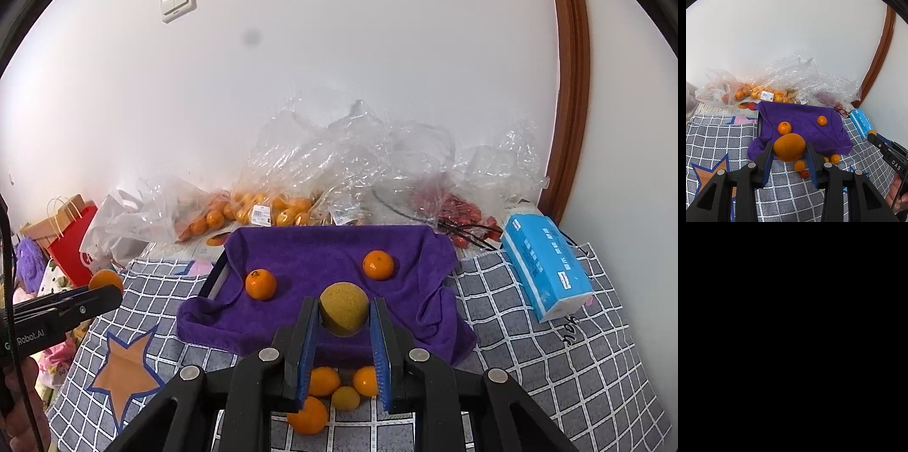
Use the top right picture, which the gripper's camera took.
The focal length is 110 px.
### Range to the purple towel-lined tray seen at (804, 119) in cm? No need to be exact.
41 centimetres

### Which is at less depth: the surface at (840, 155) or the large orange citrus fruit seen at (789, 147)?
the large orange citrus fruit seen at (789, 147)

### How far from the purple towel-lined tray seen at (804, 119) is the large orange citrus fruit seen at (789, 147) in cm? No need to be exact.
32 centimetres

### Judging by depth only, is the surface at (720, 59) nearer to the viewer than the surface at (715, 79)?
no

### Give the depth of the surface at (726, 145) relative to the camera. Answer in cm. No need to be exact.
24 centimetres

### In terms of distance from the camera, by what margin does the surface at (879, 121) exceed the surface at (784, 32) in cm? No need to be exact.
19 centimetres

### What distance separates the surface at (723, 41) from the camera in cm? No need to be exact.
29 centimetres

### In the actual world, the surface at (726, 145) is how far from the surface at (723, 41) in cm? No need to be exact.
41 centimetres

